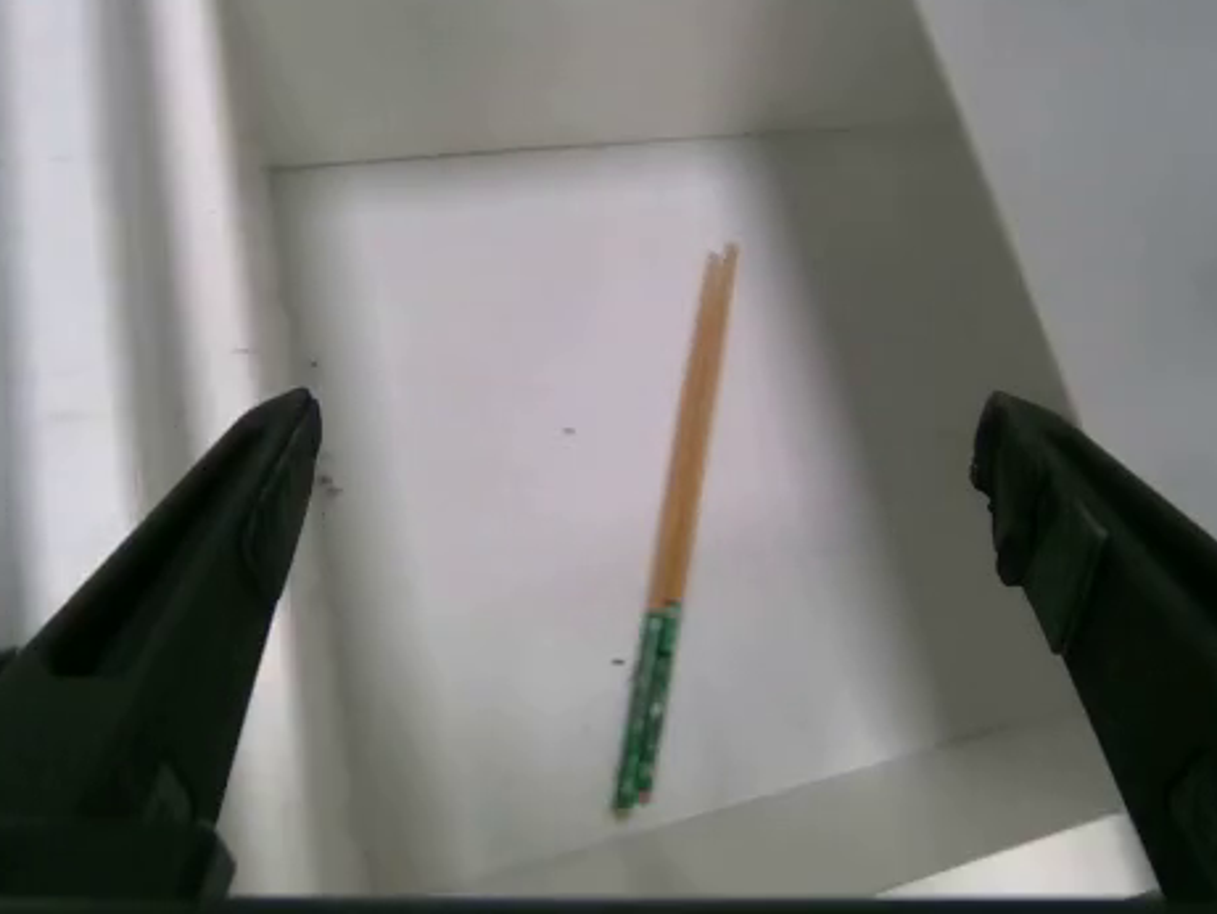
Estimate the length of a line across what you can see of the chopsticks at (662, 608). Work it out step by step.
Physical size ≈ 21.7 cm
Endpoints: (629, 811), (721, 253)
Size in pixels = √((721 - 629)² + (811 - 253)²) = 566 px
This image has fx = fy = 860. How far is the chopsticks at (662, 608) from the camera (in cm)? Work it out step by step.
Depth = focal length · physical size / size in pixels = 860 · 21.7 / 566 = 33.0 cm
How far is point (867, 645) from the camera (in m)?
0.325
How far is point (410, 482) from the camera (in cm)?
31.9
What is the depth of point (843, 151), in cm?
37.5
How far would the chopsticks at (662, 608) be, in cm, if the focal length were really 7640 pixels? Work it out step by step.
Depth = focal length · physical size / size in pixels = 7640 · 21.7 / 566 = 292.9 cm
